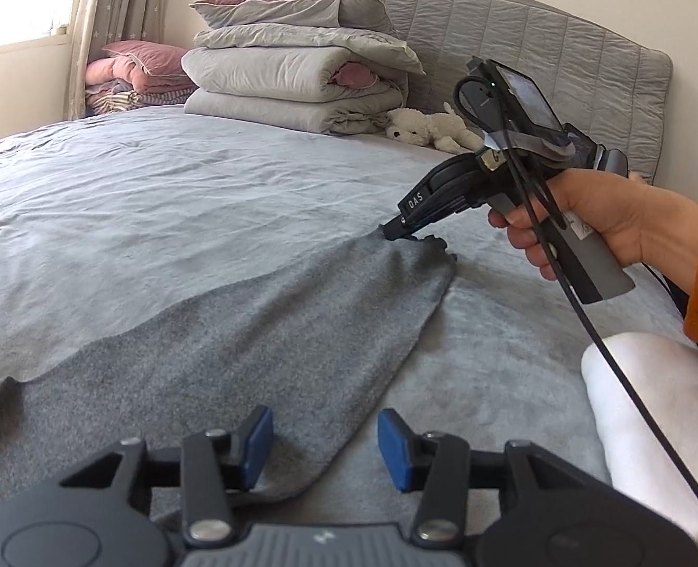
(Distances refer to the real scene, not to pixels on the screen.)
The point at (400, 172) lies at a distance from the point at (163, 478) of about 67 centimetres.
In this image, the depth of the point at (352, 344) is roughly 22 centimetres.
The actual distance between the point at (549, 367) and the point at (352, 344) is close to 14 centimetres.
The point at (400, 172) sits 69 centimetres from the camera.
